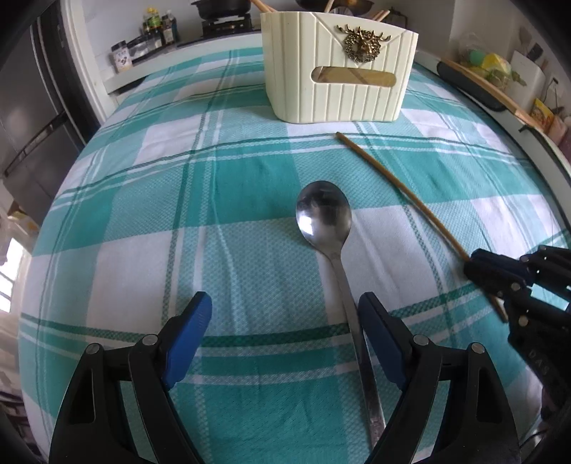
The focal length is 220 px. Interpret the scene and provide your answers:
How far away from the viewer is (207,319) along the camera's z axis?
108mm

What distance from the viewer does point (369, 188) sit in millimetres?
166

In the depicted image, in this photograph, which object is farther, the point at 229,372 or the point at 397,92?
the point at 397,92

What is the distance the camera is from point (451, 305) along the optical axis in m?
0.111

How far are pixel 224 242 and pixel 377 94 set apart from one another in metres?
0.220

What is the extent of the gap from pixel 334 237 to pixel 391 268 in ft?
0.140

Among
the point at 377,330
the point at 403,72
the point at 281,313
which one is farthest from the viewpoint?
the point at 403,72

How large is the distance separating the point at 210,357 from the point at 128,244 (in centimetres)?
11.0

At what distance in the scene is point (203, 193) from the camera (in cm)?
16.8

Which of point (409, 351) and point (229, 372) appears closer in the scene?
point (409, 351)

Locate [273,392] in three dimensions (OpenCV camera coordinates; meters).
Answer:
(-0.006, 0.082, 0.095)

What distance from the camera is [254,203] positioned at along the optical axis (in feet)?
0.524

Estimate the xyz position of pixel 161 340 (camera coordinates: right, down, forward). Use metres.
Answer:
(-0.049, 0.041, 0.071)

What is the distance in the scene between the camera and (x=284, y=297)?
124 millimetres

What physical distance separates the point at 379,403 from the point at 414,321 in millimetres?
53

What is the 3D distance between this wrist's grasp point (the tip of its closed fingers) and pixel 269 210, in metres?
0.060

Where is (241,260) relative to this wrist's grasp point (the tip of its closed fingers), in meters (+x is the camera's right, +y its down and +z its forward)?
(-0.027, -0.020, 0.006)

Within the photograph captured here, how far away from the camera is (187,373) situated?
9.9 centimetres

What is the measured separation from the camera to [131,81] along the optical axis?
434mm

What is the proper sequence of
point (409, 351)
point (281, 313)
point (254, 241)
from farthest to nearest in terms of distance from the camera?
point (254, 241) > point (281, 313) > point (409, 351)

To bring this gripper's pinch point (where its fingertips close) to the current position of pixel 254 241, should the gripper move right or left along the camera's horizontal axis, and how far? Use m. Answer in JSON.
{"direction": "left", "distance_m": 0.019}

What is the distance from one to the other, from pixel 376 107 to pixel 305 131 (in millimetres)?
93

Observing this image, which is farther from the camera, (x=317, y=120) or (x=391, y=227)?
(x=317, y=120)

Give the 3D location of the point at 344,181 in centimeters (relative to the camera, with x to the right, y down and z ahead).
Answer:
(4.9, -4.4, 17.0)

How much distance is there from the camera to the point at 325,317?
0.117 m

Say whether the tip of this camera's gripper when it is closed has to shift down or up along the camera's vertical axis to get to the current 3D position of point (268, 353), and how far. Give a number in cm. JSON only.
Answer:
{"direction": "down", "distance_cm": 2.8}

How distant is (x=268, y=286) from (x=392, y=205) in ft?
0.367
